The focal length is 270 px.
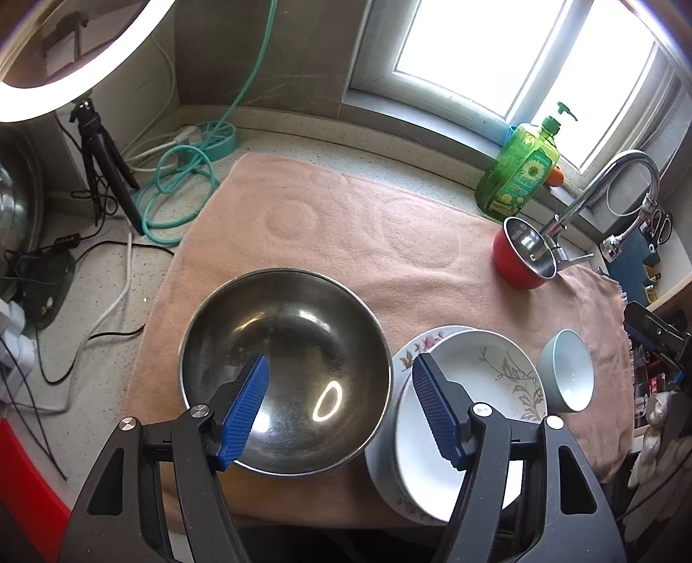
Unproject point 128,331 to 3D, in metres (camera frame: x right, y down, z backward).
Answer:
(-0.244, 0.050, -0.230)

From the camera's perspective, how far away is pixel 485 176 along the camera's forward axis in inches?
17.25

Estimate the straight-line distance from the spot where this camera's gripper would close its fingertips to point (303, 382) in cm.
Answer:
7.8

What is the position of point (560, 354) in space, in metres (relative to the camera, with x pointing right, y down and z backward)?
(0.299, 0.091, -0.262)

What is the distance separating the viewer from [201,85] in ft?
1.202

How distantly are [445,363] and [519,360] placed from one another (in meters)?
0.091

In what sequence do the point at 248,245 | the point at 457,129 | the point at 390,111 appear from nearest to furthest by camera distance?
the point at 248,245, the point at 390,111, the point at 457,129

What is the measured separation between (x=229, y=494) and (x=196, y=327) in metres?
0.151

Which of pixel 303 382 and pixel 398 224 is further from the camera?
pixel 398 224

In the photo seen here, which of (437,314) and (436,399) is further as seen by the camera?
(437,314)

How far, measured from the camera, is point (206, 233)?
0.268 metres

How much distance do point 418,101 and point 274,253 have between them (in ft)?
1.557

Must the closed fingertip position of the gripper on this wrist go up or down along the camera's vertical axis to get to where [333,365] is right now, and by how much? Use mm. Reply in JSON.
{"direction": "down", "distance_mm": 24}

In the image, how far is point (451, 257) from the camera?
1.090 feet

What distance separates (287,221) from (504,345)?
10.86 inches

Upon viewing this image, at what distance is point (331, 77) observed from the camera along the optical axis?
0.359 m

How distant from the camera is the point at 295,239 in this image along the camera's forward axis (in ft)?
0.963

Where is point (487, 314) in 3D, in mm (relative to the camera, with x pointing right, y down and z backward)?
(183, 33, -297)

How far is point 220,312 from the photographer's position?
0.579ft

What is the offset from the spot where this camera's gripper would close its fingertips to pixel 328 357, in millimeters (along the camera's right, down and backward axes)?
(-10, 18, -69)

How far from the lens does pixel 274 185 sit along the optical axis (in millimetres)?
328

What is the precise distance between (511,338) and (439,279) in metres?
0.129

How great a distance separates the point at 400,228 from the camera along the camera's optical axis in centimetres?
33.4

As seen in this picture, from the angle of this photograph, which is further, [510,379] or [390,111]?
[390,111]

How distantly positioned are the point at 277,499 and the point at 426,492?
12.4cm

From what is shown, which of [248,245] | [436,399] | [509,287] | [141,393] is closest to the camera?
[436,399]

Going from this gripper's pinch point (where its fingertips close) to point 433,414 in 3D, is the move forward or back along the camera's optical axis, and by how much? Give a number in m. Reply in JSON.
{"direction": "back", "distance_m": 0.044}
